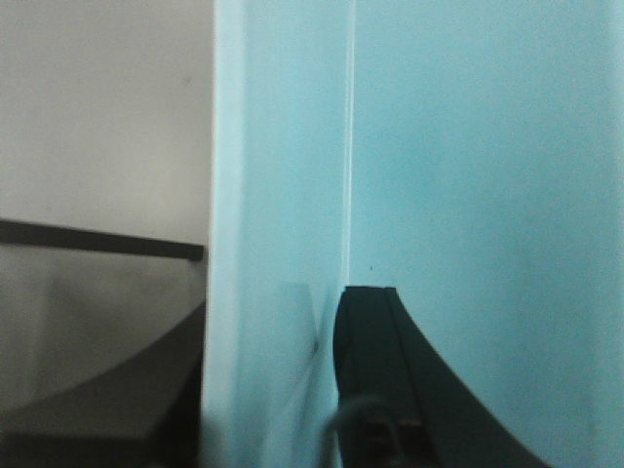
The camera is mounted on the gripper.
[INFO] depth of the spot at (437, 304): 18 centimetres
[INFO] farther target (the spot at (370, 267), the spot at (226, 187)): the spot at (370, 267)
[INFO] extra camera distance the blue tub @ (469, 146) compared to the spot at (263, 106): 9 centimetres
[INFO] the blue tub @ (469, 146) to the spot at (263, 106) dist: 11 centimetres
[INFO] the spot at (227, 161)/the spot at (532, 56) farther from lens: the spot at (532, 56)
